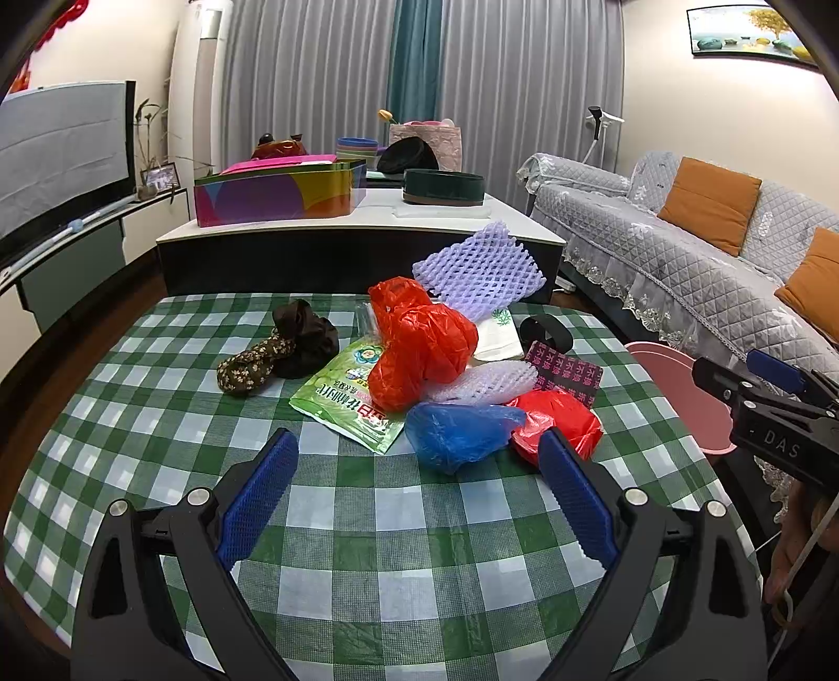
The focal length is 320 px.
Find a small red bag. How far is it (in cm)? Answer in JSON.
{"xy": [549, 407], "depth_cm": 23.0}
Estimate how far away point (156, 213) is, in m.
1.083
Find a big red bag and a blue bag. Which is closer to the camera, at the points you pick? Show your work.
Big red bag: pixel (429, 341), depth ≈ 21.7 cm
Blue bag: pixel (450, 436), depth ≈ 18.2 cm
Compare the depths: 18.2 < 21.7
Closer: blue bag
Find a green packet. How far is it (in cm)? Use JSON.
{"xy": [336, 398], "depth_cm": 25.7}
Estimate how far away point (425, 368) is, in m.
0.224
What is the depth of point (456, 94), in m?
1.667
